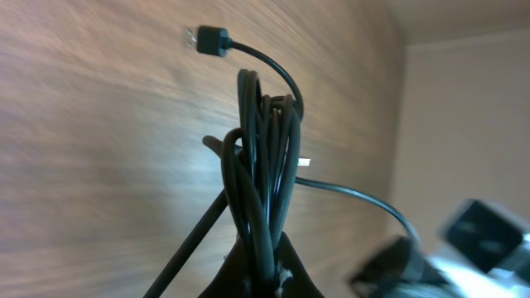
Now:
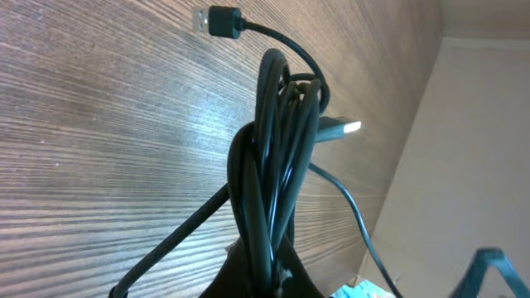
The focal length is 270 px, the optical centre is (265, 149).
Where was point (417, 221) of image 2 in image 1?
[426, 218]
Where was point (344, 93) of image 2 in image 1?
[322, 115]
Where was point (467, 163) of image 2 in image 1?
[458, 153]
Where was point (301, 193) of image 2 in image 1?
[304, 209]
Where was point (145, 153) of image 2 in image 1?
[166, 196]
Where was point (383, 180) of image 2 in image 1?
[384, 184]
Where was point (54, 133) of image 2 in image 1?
[101, 193]
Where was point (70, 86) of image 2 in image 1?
[108, 156]
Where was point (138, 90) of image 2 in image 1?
[154, 149]
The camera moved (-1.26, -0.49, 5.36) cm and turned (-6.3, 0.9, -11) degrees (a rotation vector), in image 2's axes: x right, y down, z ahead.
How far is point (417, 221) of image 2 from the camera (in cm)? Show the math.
Match in image 1: (426, 218)
Lens distortion: small
Without the rotation = (426, 218) rotated by (6.3, -0.9, 11) degrees = (403, 215)
Shift in x = 403 − 417 = -14 px
Pixels from centre = 403 − 265 = 138 px
Depth = (focal length × move right − pixels from centre × move ahead) ÷ shift = (270 × (-1.26) − 138 × 5.36) ÷ (-14) = (-340.2 − 739.68) ÷ (-14) = -1079.88 ÷ (-14) = 77.1 cm
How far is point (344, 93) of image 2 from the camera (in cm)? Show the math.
Match in image 1: (322, 115)
Lens distortion: small
Without the rotation = (322, 115) rotated by (6.3, -0.9, 11) degrees = (327, 96)
Shift in x = 327 − 344 = -17 px
Pixels from centre = 327 − 265 = 62 px
Depth = (focal length × move right − pixels from centre × move ahead) ÷ shift = (270 × (-1.26) − 62 × 5.36) ÷ (-17) = (-340.2 − 332.32) ÷ (-17) = -672.52 ÷ (-17) = 39.6 cm
